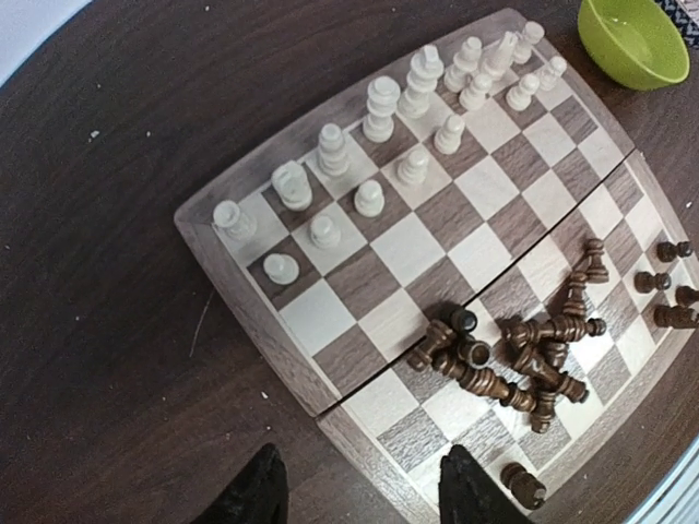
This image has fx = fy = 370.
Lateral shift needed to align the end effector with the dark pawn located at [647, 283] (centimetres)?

18.7 cm right.

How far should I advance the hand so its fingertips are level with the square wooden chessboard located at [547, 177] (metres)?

That'd be 0.149 m.

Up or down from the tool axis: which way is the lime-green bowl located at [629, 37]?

It's up.

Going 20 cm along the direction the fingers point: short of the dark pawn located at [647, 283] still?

no

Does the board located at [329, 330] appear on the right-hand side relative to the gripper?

no

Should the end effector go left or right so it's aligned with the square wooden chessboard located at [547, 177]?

Right!

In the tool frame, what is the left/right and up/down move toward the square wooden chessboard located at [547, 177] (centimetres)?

You'd move 11.4 cm right and 5.7 cm up.

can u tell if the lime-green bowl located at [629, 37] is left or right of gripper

It's right for the lime-green bowl located at [629, 37].

